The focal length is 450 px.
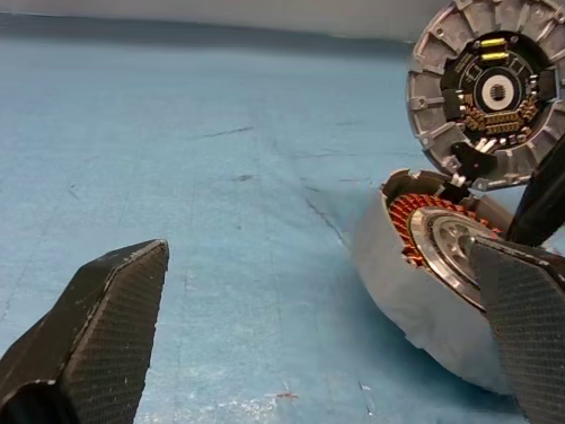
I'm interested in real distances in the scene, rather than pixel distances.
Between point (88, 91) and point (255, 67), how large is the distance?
167mm

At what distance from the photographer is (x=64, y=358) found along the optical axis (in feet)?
0.20

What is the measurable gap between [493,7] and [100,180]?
21.7 cm

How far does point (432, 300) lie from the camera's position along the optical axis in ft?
0.50

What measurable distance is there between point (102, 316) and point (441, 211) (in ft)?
0.50

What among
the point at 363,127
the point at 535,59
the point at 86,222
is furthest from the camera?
the point at 363,127

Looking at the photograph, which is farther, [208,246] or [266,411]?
[208,246]

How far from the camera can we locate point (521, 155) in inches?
7.80

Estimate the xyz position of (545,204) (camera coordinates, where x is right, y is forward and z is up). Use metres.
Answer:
(0.096, 0.161, 0.003)

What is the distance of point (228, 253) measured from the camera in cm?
21.5

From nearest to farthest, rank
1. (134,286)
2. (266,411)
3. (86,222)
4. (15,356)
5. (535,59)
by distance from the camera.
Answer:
(15,356), (134,286), (266,411), (535,59), (86,222)

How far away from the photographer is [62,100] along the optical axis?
1.128 feet

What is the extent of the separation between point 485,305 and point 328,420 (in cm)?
7.6

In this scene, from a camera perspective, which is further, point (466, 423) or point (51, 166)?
point (51, 166)

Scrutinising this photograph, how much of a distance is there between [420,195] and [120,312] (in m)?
0.15

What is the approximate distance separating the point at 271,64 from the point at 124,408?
431mm

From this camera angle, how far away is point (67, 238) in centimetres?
21.0

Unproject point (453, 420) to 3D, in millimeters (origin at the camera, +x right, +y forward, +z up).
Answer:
(60, 153, -73)

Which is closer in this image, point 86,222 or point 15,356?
point 15,356

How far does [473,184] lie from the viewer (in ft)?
0.66

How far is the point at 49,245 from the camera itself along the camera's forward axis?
8.03 inches

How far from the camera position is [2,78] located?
14.55 inches

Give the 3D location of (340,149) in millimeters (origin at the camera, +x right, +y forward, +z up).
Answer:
(42, 322, 45)
